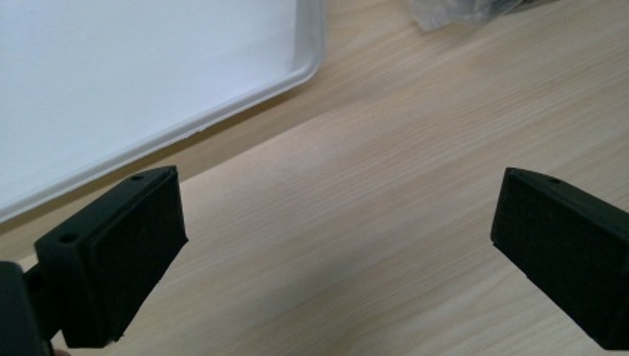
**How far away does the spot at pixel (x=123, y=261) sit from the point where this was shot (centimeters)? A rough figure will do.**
7 centimetres or so.

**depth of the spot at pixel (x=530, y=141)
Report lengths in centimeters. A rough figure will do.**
Close to 18 centimetres.

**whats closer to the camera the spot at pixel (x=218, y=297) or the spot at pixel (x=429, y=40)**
Should be the spot at pixel (x=218, y=297).

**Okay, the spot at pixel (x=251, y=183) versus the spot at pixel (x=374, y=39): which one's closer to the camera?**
The spot at pixel (x=251, y=183) sits closer.

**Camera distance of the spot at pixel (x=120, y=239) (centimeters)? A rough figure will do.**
Its depth is about 7 centimetres.

